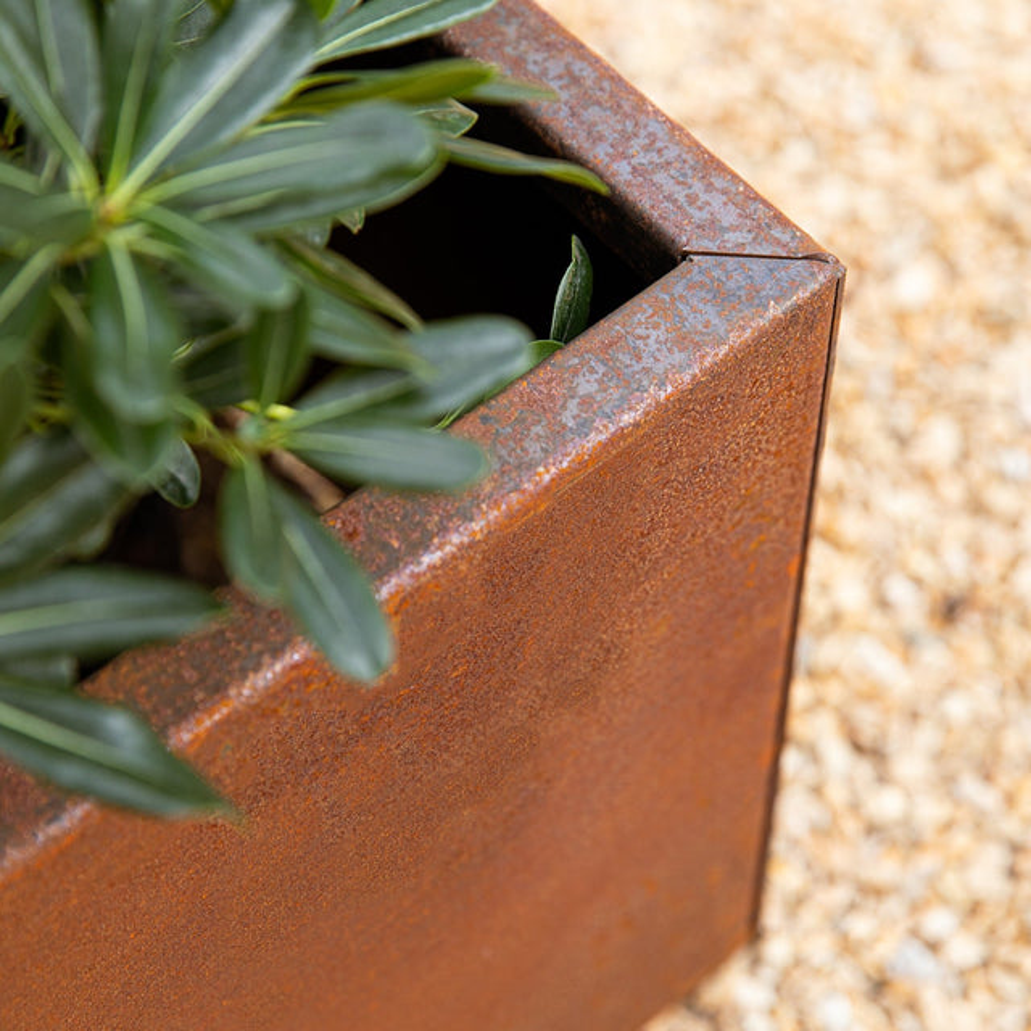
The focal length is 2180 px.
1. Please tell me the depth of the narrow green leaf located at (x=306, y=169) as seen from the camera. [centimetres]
60.4 cm.
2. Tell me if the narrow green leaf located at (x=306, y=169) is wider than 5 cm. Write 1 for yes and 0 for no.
0
